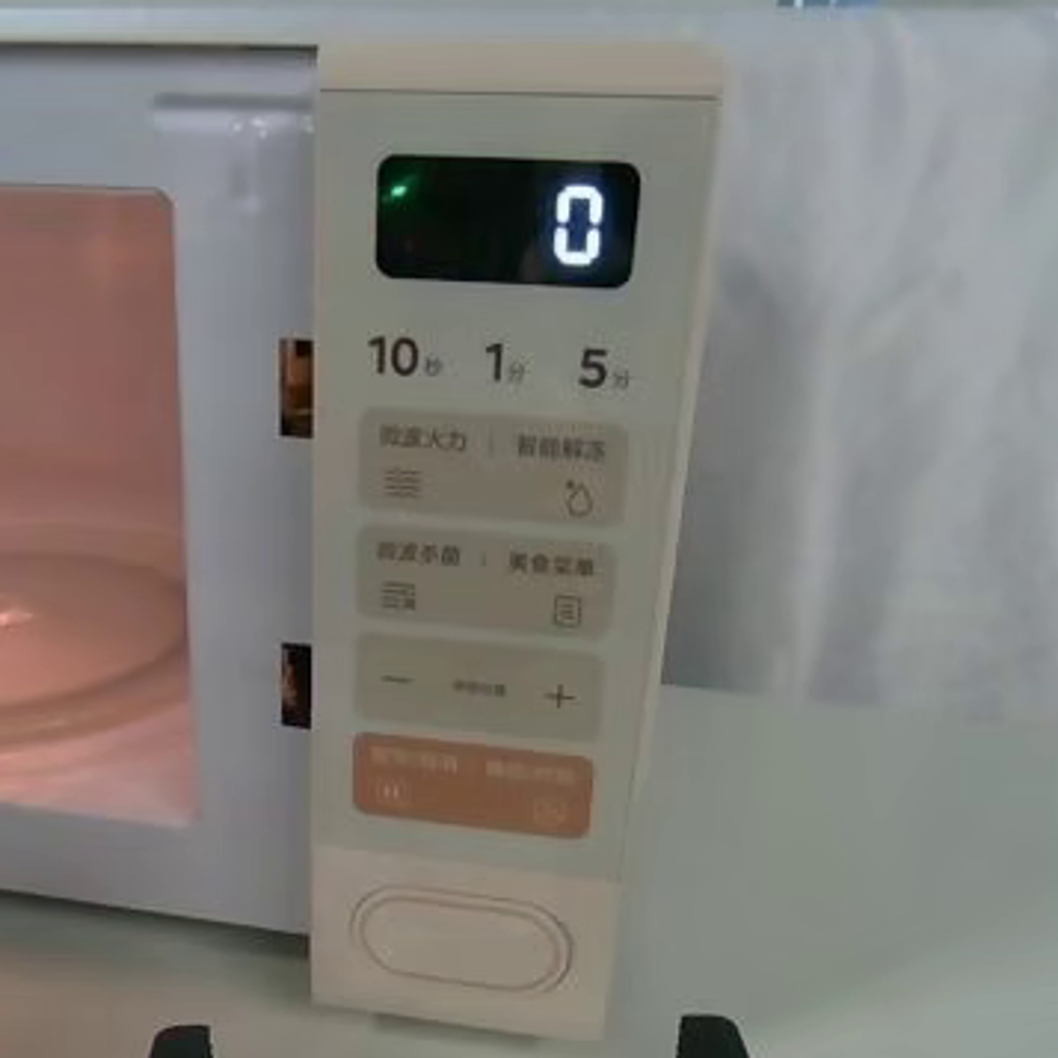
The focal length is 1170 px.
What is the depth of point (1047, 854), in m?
0.43
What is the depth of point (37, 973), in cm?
35.0
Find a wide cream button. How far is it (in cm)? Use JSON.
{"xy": [460, 940], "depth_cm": 30.4}
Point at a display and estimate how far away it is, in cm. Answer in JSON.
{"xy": [511, 223], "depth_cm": 23.5}
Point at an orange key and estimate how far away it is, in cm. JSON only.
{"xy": [472, 786], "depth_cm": 28.6}
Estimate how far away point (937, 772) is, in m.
0.49
